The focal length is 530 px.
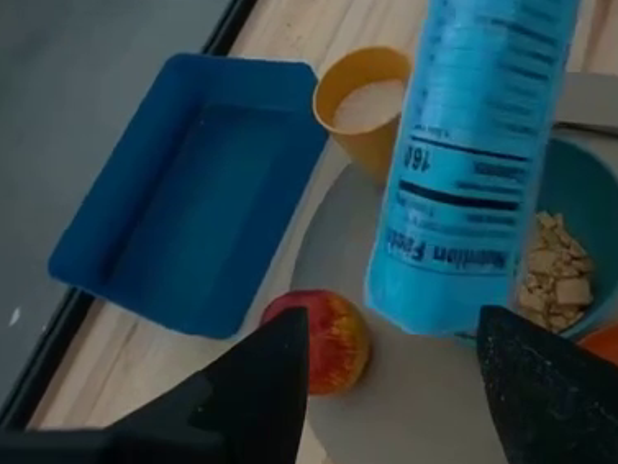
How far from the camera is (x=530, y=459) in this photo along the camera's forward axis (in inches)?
3.12

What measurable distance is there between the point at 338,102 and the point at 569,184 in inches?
7.15

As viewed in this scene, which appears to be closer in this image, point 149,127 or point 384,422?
point 384,422

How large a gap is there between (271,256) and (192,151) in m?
0.181

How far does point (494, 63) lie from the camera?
0.130 meters

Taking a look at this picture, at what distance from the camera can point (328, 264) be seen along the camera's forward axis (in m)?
0.447

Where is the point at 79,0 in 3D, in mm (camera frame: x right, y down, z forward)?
(-1120, -1134, 2706)

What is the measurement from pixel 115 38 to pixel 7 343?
1368mm

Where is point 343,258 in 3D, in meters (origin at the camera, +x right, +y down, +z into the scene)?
(0.030, 0.022, 0.445)

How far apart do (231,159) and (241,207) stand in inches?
2.45

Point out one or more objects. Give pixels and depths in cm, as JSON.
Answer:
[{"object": "apple", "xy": [323, 340], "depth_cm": 33.4}]

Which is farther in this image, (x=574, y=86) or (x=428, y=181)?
(x=574, y=86)

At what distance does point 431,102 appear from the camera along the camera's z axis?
0.447 ft

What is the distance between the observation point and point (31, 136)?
2.345m

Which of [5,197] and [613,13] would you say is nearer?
[613,13]

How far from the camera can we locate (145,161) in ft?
1.854

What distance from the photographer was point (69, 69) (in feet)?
8.071

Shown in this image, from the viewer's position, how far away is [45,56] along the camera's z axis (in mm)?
2599
